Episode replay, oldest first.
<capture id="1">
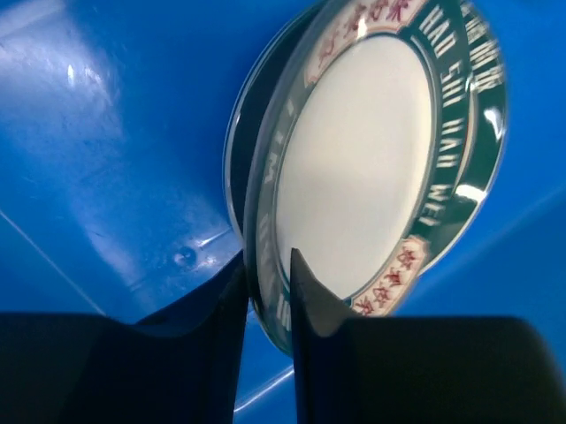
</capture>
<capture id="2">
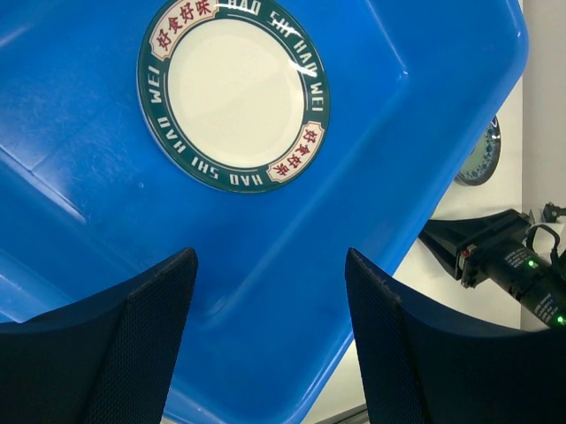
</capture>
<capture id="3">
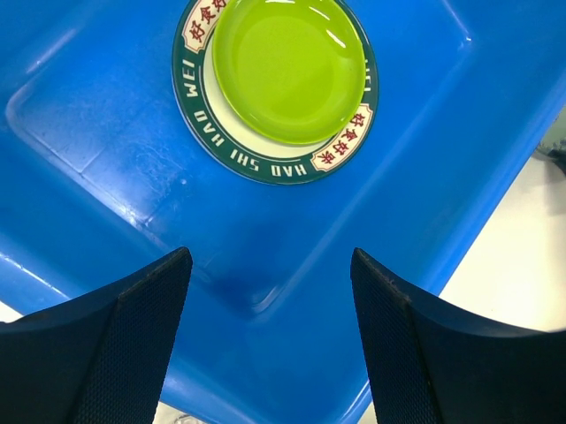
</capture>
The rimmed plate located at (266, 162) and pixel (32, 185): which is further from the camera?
The rimmed plate located at (266, 162).

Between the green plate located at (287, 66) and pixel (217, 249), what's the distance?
18.4 cm.

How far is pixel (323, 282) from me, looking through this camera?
33.3 cm.

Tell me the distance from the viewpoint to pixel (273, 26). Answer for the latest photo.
31.6 cm.

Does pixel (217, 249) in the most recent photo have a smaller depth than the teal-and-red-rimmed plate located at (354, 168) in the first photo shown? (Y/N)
N.

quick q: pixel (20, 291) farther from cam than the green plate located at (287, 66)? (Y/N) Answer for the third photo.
N.

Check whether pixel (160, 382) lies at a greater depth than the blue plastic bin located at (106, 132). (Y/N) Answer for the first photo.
N.

